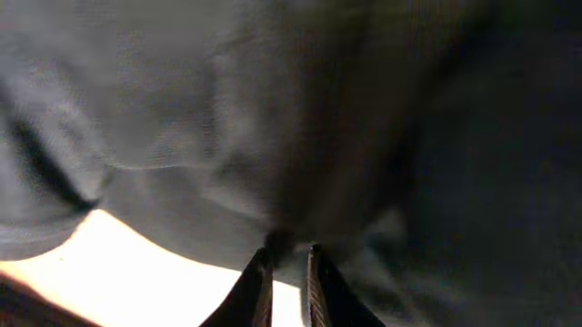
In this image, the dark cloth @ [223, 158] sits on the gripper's left.
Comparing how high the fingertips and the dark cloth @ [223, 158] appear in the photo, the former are lower.
